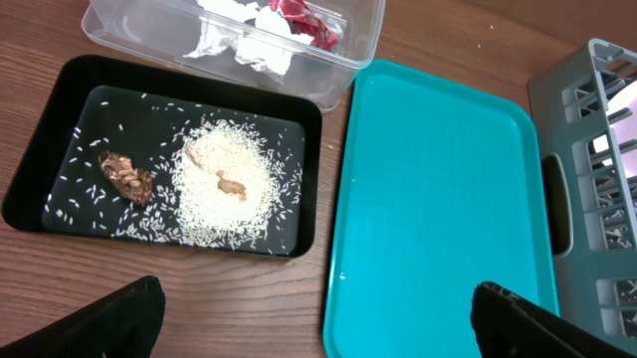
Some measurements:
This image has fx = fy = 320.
Query: Does a 1 centimeter opening suffice to grasp the brown scrap seen at (x=126, y=178) across its width? Write 1 for yes and 0 for no.
Result: 0
